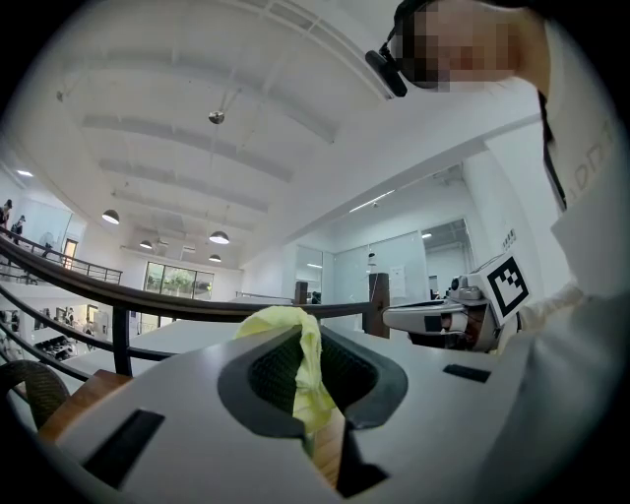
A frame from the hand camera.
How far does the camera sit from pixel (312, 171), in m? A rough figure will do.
2.7 meters.
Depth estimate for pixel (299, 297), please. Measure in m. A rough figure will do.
2.3 meters.
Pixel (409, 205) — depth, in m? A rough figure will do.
3.1 meters.
